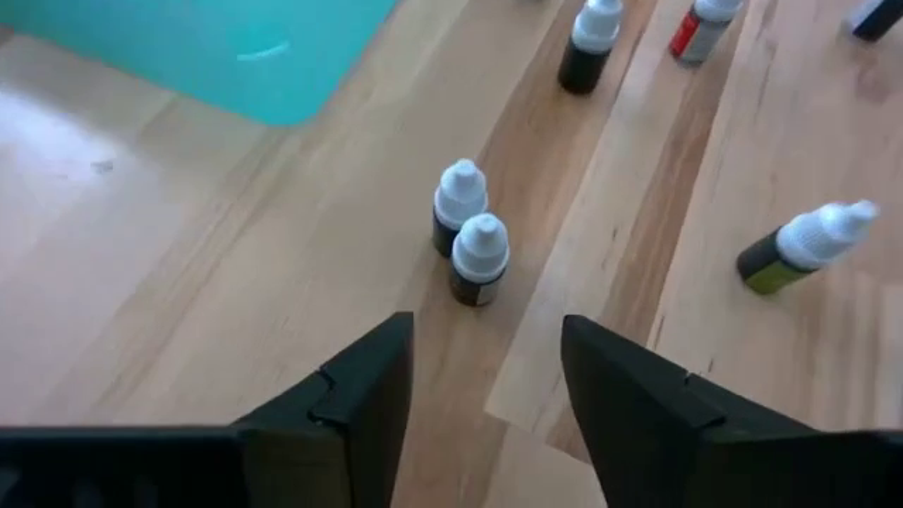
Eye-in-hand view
Seen from the gripper's frame, the fingertips reach the white cap at (823, 232) by moving 4.1 inches to the right, 0.6 inches up and 1.6 inches forward.
